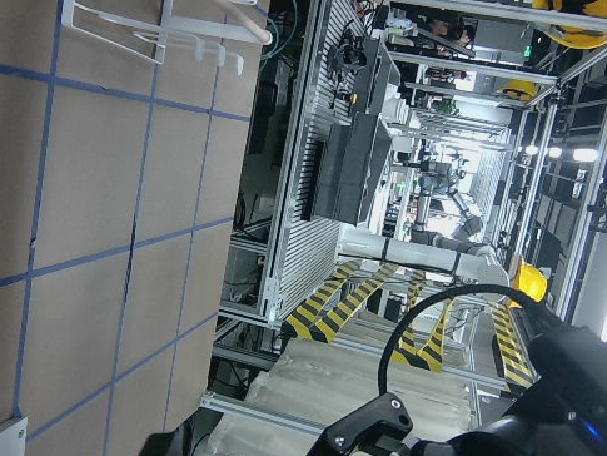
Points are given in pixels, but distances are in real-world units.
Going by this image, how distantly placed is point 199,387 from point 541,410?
1.23m

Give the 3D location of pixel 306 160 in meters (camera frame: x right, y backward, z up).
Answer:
(0.009, -2.014, 0.232)

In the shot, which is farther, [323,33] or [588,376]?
[323,33]

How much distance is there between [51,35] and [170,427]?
917 mm

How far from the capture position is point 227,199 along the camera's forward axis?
52.23 inches

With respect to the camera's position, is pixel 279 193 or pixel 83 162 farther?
pixel 279 193

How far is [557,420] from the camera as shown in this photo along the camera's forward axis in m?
0.28

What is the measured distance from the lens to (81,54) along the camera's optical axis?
0.72 meters

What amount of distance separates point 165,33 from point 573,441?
0.83 metres

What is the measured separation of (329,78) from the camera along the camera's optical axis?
6.758 feet

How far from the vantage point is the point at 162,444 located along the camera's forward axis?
0.445 ft

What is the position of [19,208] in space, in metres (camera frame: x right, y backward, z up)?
(-0.329, -0.676, 0.022)

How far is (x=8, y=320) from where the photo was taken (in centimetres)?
69.8

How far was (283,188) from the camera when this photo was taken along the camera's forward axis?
1939mm

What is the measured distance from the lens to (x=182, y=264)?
116.4 cm

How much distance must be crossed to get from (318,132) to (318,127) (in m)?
0.02

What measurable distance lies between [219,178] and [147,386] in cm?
45.0

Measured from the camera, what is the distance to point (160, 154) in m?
0.98

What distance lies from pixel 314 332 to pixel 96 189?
1.50 metres

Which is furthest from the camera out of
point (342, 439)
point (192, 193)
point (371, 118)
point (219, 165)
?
point (371, 118)

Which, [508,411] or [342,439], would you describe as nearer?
[342,439]

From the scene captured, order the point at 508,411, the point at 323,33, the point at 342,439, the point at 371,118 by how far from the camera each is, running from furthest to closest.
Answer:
1. the point at 371,118
2. the point at 323,33
3. the point at 508,411
4. the point at 342,439

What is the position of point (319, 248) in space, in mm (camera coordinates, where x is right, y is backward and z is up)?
(73, -2613, -93)
